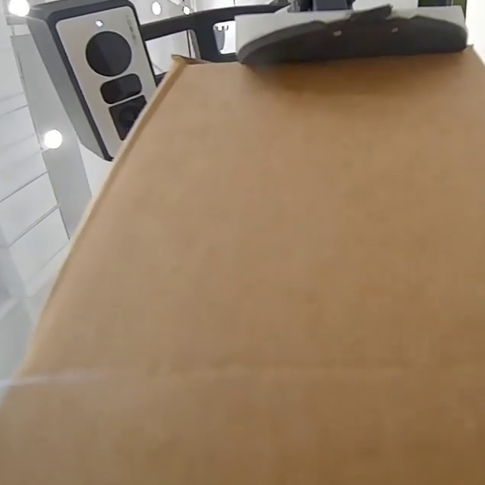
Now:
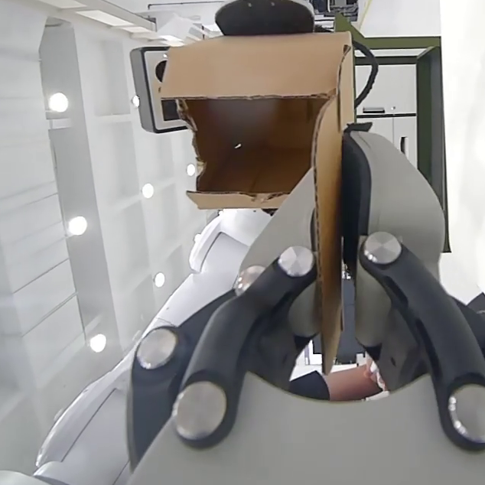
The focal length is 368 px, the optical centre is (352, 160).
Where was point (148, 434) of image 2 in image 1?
on the gripper
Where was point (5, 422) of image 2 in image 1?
[0, 328]
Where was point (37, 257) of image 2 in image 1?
[14, 171]
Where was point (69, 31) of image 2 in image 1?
out of view
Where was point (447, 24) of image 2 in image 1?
out of view
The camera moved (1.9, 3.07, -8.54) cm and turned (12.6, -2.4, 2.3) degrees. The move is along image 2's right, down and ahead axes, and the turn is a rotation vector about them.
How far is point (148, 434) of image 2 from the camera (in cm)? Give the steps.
Same point in image 1: it moves with the camera, so can't triangulate
Depth by eye ~ 5.8 cm
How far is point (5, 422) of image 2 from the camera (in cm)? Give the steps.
Same point in image 1: (0, 328)
Lens distortion: too large to triangulate
Depth by eye ~ 322.7 cm
